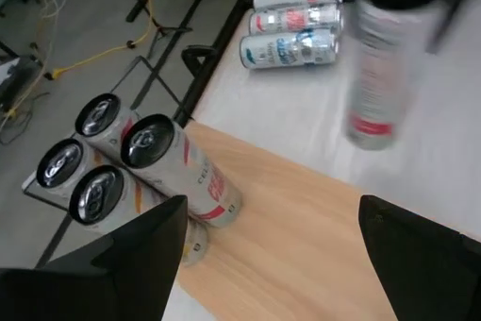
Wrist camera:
Question: What is the remaining forward travel for the fingers to reach the can at pixel (163, 159) in mm?
Answer: Approx. 133 millimeters

Question: how far left-right is the can at pixel (163, 159) relative to the hand
Report lengths in mm.
Answer: Left by 75 millimeters

